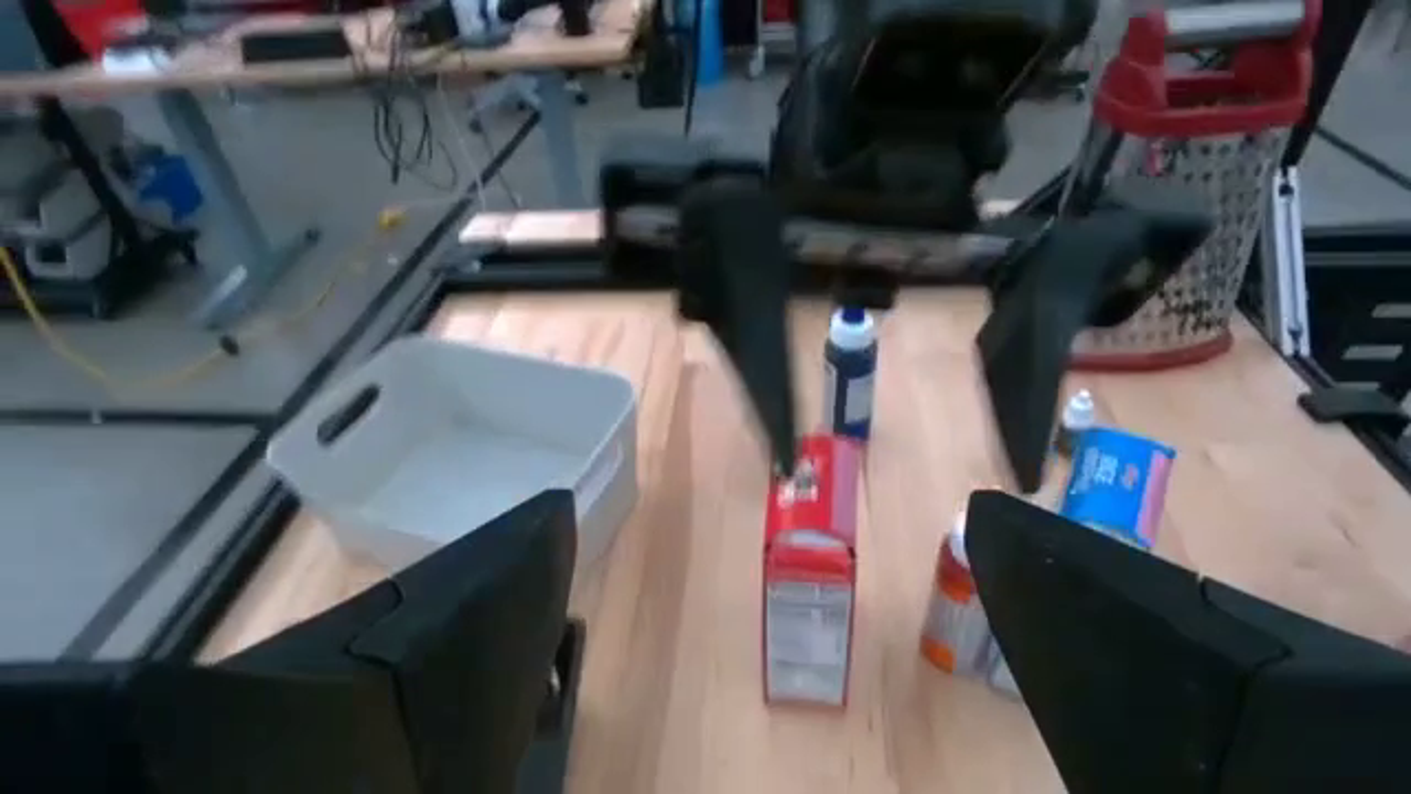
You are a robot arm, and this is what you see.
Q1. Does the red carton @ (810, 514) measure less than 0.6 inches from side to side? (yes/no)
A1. No

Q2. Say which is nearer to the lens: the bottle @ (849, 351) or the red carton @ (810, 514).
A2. The red carton

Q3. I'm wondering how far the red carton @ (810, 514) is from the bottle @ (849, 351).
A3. 0.189 metres

